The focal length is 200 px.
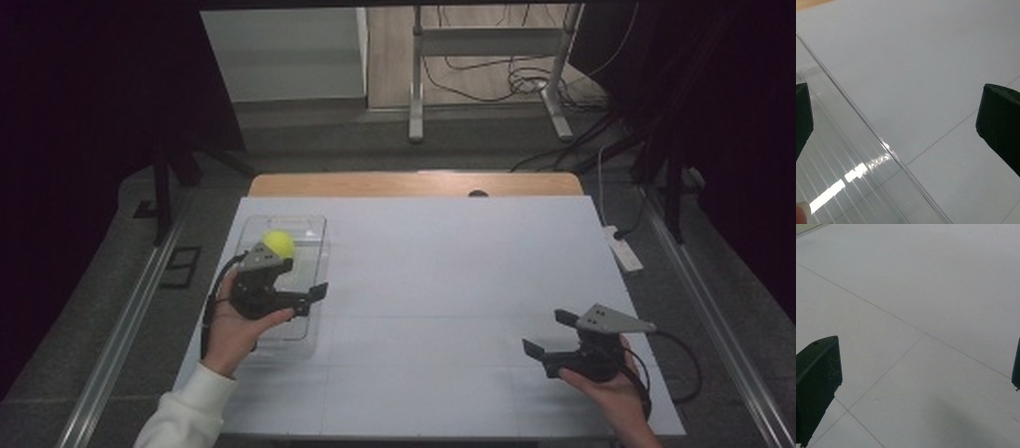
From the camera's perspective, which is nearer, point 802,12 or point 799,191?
point 799,191

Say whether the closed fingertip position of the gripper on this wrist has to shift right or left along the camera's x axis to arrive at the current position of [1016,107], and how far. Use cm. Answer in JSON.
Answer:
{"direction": "right", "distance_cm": 5.0}

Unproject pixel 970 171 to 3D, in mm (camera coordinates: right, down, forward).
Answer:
(62, 60, 214)

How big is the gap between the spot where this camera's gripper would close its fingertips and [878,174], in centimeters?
10.6

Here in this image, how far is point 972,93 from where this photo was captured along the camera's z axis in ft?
0.909

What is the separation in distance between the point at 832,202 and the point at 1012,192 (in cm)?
17.2

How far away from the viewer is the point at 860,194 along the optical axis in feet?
0.575

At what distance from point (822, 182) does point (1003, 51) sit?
327mm

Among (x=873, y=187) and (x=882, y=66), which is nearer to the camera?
(x=873, y=187)

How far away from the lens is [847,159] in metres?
0.190

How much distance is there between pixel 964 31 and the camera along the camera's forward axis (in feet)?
1.169

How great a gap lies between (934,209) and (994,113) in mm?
127

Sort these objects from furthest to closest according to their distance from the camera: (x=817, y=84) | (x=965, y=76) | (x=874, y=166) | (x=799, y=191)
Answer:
(x=965, y=76), (x=817, y=84), (x=874, y=166), (x=799, y=191)

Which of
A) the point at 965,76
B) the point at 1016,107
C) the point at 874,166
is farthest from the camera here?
the point at 965,76

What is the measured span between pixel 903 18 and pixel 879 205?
0.959 feet

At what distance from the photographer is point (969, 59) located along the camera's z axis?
12.45 inches

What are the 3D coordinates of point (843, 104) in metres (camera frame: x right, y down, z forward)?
(-0.074, -0.008, 0.223)

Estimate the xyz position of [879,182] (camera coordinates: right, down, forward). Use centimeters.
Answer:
(-2.7, 6.5, 18.5)

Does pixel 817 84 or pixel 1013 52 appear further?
pixel 1013 52

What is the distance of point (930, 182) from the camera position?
197mm

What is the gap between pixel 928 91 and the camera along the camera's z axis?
0.262m

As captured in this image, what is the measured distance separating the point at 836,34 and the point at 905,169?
218 millimetres

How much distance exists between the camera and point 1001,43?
358 millimetres

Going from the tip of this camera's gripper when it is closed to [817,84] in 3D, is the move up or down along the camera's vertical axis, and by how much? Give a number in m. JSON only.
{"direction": "up", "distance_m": 0.029}

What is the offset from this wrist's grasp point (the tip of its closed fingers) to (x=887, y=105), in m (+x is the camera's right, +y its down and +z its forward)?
(-0.015, -0.003, 0.128)

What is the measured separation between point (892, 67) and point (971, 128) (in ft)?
0.412

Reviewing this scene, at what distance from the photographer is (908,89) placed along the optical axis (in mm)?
258
